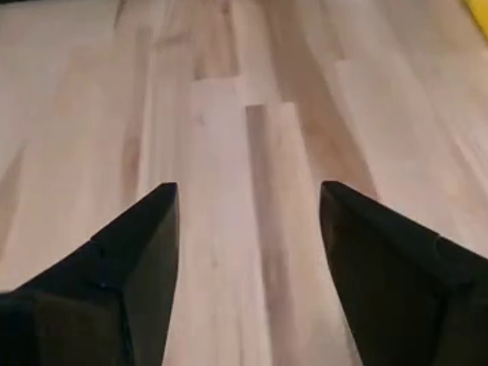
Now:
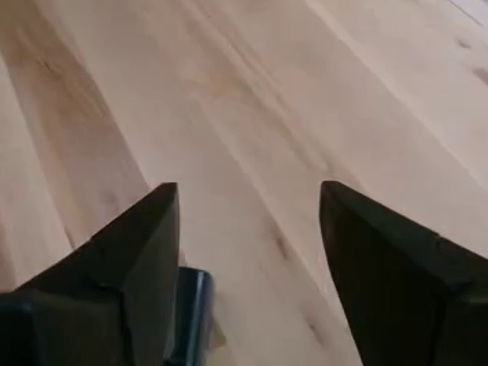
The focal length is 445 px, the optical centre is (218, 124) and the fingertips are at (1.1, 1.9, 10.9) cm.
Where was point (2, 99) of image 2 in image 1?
[295, 153]
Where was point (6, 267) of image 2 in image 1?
[285, 277]
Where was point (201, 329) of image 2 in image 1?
out of view
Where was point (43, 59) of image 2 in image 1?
[329, 135]
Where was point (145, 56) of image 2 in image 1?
[412, 161]
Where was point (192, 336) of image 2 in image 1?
out of view
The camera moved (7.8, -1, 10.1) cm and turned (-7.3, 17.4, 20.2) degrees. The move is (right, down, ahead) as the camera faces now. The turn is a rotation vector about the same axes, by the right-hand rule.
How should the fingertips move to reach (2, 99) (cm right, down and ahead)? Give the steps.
Same point in image 1: (295, 153)
Lens distortion: small
Without the rotation = (295, 153) rotated by (7.3, -17.4, -20.2) degrees = (157, 92)
Shift in x = 157 − 2 = 155 px
Pixels from centre = 157 − 218 = -61 px
Depth = (focal length × move right − pixels from centre × move ahead) / shift = (445 × 7.8 − (-61) × 10.1) / 155 = (3471 − (-616.1)) / 155 = 4087.1 / 155 = 26.4 cm
Right of the camera = (x − centre x) × depth / focal length = (2 − 218) × 26.4 / 445 = -12.8 cm
Down from the camera = (y − centre y) × depth / focal length = (99 − 124) × 26.4 / 445 = -1.5 cm
Offset = (right, down, depth) − fingertips = (-12.8, -1.5, 26.4) − (1.1, 1.9, 10.9) = (-13.9, -3.4, 15.5) cm
Between the fingers? no
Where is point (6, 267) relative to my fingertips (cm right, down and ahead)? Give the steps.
Same point in image 1: (285, 277)
Lens distortion: small
Without the rotation = (285, 277) rotated by (7.3, -17.4, -20.2) degrees = (189, 207)
Shift in x = 189 − 6 = 183 px
Pixels from centre = 189 − 218 = -29 px
Depth = (focal length × move right − pixels from centre × move ahead) / shift = (445 × 7.8 − (-29) × 10.1) / 183 = (3471 − (-292.9)) / 183 = 3763.9 / 183 = 20.6 cm
Right of the camera ≈ -9.9 cm
Down from the camera ≈ 6.7 cm
Offset = (right, down, depth) − fingertips = (-9.9, 6.7, 20.6) − (1.1, 1.9, 10.9) = (-11.0, 4.8, 9.7) cm
Between the fingers? no
